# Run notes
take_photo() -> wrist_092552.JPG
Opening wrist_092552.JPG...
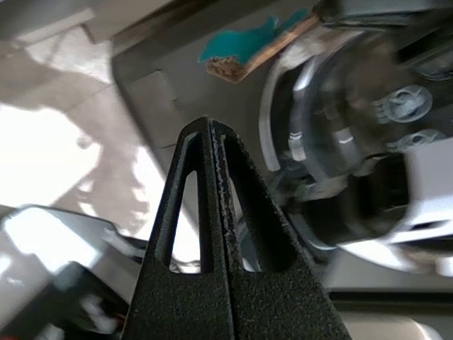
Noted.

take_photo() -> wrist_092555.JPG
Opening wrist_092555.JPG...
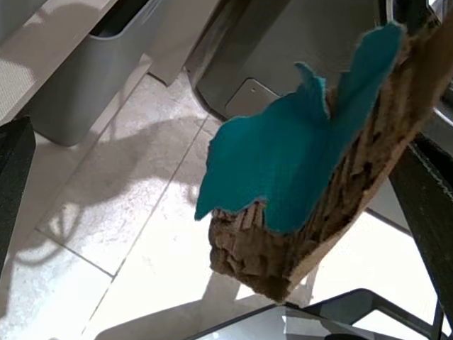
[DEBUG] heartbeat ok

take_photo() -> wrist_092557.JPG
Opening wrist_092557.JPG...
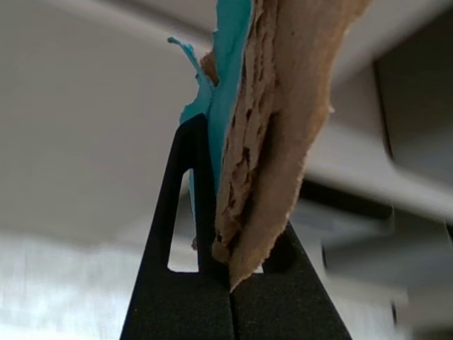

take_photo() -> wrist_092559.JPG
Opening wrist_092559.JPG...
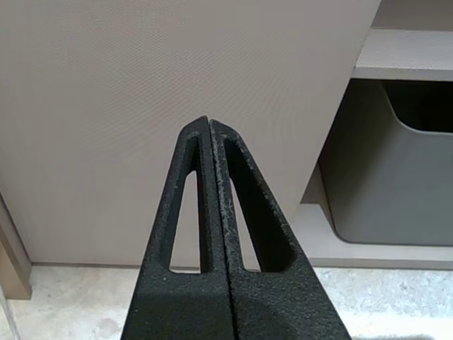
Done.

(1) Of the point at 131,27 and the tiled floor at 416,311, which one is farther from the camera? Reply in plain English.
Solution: The tiled floor at 416,311 is further.
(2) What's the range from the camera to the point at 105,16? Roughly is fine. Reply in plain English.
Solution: About 42 centimetres.
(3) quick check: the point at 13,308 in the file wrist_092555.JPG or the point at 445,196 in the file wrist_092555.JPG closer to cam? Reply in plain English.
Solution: The point at 445,196 in the file wrist_092555.JPG is closest.
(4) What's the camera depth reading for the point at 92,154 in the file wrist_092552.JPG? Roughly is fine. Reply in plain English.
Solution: Looks like 94 centimetres.
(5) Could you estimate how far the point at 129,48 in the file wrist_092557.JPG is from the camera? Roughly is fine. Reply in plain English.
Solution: It's about 34 centimetres away.
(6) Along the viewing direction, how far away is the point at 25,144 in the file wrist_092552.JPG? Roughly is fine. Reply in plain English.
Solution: That's 82 centimetres.
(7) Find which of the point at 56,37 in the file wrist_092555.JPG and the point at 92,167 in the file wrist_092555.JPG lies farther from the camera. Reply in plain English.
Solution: That would be the point at 92,167 in the file wrist_092555.JPG.
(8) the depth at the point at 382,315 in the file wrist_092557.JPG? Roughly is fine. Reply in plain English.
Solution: The camera is 107 centimetres from the point at 382,315 in the file wrist_092557.JPG.
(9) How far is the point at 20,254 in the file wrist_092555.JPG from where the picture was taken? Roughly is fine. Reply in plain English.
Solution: Estimated at 67 centimetres.
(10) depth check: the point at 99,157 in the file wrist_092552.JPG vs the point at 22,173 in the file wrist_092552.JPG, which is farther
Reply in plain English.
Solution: That's the point at 99,157 in the file wrist_092552.JPG.
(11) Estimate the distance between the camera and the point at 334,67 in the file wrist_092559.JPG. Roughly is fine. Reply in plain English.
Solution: It's 48 centimetres away.
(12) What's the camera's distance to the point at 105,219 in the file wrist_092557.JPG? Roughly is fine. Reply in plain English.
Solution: It's about 68 centimetres away.
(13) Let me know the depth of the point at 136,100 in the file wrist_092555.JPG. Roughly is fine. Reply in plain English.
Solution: About 85 centimetres.
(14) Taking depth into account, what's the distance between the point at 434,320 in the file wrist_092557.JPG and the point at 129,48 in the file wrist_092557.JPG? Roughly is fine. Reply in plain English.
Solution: They're about 100 centimetres apart.
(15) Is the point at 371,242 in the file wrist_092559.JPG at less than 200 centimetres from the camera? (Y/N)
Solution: Y
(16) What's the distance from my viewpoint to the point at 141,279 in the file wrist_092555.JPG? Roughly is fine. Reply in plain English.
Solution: 72 centimetres.
